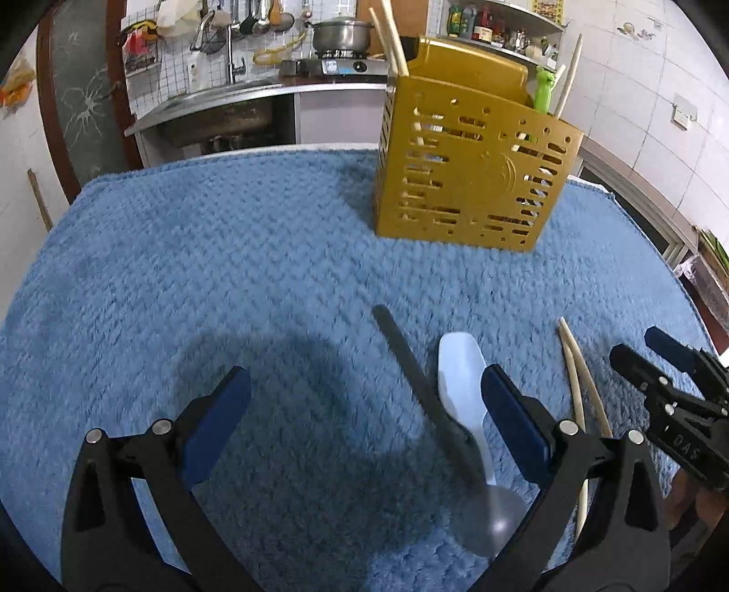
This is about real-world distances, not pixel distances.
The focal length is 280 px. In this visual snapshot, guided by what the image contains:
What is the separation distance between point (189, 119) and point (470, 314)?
1.053 metres

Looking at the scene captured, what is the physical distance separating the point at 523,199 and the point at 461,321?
0.384 feet

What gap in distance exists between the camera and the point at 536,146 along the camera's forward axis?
15.6 cm

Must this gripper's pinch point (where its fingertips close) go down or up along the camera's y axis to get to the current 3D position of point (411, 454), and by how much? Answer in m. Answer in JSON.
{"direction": "down", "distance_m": 0.046}

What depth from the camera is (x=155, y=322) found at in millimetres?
153

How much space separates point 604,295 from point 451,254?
0.581ft

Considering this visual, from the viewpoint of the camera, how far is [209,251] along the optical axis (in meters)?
0.199

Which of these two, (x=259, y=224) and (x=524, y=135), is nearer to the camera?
(x=524, y=135)

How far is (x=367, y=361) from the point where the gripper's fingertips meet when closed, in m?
0.023

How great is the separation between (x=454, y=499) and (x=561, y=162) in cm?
23.7

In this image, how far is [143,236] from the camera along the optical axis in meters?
0.208

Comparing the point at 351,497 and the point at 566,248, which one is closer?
the point at 351,497

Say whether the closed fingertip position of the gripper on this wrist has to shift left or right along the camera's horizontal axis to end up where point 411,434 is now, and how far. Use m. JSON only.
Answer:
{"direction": "right", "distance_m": 0.024}

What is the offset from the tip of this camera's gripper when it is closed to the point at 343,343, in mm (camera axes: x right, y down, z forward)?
(-11, -4, 29)

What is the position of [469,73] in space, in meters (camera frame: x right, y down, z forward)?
(0.090, -0.185, 0.175)

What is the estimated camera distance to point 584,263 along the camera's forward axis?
0.237 metres

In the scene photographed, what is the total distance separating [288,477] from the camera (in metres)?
0.108

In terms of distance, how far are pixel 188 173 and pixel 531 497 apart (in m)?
0.454

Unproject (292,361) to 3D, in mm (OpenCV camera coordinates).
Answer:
(-40, 39, 149)

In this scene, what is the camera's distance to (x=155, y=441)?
53mm

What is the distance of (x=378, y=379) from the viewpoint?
14.7cm

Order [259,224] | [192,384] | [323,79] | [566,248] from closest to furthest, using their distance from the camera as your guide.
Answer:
[192,384] < [259,224] < [566,248] < [323,79]

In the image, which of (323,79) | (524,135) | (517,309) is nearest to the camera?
(524,135)

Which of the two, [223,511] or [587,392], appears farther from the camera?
[587,392]

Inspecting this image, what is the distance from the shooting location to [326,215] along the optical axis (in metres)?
0.239

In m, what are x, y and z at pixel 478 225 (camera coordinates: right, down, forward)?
(0.093, -0.053, 0.213)

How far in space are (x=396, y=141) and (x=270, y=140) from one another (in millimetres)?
1121
